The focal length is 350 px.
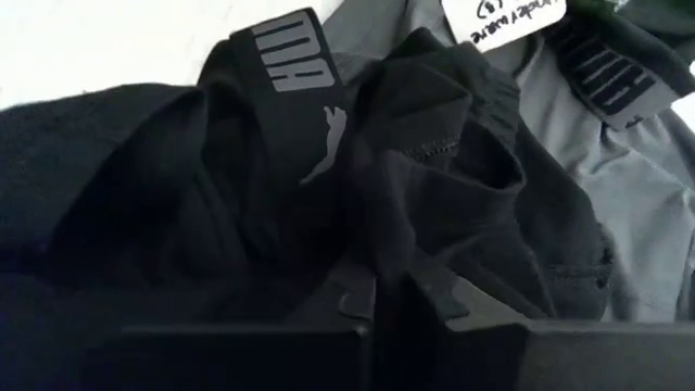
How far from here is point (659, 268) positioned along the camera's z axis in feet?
0.58

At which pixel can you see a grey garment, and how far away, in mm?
(608, 196), 189 mm

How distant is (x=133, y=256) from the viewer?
4.38 inches

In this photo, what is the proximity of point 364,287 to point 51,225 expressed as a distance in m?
0.08

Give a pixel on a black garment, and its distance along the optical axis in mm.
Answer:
(358,186), 108 mm

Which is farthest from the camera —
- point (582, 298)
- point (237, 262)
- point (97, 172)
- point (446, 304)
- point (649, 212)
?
point (649, 212)

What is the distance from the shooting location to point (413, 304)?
75mm

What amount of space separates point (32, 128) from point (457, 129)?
0.13m

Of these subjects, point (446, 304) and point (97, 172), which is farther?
point (97, 172)

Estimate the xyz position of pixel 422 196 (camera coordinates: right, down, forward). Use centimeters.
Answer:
(2.5, 0.0, 11.5)

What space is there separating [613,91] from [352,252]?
18.7 cm

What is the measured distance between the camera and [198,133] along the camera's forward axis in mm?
118

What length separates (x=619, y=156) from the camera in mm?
193

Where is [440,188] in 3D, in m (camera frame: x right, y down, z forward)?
(0.031, -0.002, 0.116)

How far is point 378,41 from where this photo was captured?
17.6cm

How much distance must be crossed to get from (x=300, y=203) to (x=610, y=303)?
16.3 centimetres

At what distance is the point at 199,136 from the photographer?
0.12 meters

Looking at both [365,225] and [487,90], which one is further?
[487,90]

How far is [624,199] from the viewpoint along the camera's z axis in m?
0.19
